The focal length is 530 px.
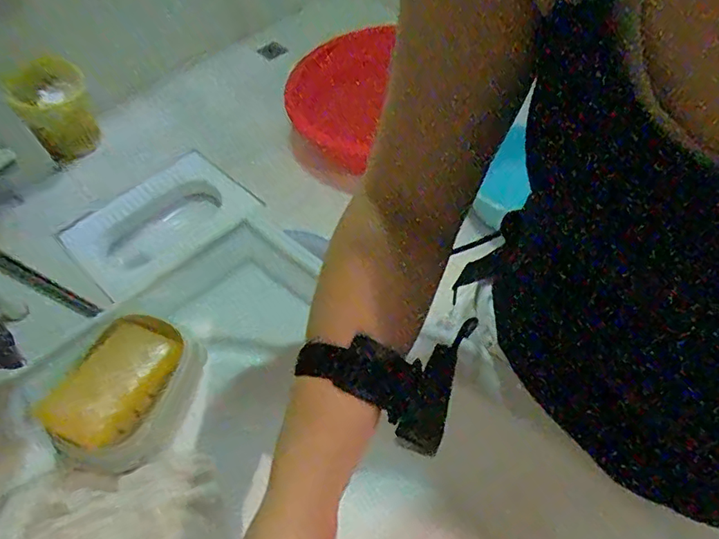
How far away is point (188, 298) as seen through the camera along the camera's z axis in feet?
1.802

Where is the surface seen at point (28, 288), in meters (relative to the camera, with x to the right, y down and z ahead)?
(-0.261, 0.016, 0.440)

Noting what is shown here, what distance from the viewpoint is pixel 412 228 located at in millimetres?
335

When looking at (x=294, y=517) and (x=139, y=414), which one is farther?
(x=139, y=414)

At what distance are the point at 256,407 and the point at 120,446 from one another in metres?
0.108

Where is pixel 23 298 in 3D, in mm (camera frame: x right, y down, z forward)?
(-267, 24, 443)

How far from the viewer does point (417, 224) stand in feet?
1.099

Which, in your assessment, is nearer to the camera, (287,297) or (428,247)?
(428,247)

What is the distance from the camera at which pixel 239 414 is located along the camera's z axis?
46.2cm

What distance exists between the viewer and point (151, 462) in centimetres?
42.1

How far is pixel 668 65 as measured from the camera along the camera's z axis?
33.6cm

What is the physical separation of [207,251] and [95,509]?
24.2cm

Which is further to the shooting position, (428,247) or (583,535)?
(583,535)

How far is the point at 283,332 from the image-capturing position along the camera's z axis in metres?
0.506

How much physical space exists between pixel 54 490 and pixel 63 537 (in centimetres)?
4.0

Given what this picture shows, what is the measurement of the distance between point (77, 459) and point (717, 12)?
536 mm

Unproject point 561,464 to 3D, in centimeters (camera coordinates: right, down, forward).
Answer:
(18.0, 17.5, 45.7)

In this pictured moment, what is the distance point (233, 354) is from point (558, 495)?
0.316 m

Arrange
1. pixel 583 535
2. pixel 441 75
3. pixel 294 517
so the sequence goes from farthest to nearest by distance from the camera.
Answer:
pixel 583 535
pixel 294 517
pixel 441 75

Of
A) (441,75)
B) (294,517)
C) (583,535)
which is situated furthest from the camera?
(583,535)

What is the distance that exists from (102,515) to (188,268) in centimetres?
22.7

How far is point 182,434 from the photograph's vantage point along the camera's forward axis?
0.441 meters

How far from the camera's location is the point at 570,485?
1.481 feet
